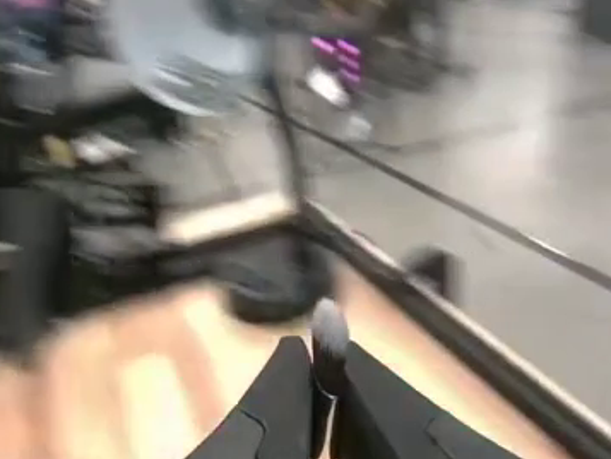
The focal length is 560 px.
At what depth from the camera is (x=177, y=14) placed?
0.434m

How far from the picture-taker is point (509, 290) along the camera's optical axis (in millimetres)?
2047

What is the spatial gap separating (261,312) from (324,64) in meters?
3.465

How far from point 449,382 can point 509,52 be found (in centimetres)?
551.9

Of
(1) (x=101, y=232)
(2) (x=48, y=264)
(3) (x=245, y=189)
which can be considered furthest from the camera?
(3) (x=245, y=189)

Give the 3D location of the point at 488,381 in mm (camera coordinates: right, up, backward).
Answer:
(144, -120, -442)

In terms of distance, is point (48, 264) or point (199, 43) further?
point (199, 43)

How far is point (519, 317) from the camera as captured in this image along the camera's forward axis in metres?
1.897

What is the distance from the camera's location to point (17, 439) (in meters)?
0.421

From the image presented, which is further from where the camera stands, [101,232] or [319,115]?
[319,115]

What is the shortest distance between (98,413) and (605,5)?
5.677m

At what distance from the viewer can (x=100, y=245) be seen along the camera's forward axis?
24.9cm

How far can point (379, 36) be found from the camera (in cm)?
447.8

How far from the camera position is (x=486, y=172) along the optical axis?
3.044 m

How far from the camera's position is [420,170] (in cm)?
313.0

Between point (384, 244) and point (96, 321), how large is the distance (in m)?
1.952

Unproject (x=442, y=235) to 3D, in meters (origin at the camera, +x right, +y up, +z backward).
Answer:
(0.587, -0.029, -2.455)

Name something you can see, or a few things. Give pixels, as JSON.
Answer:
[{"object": "brush", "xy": [320, 401]}]
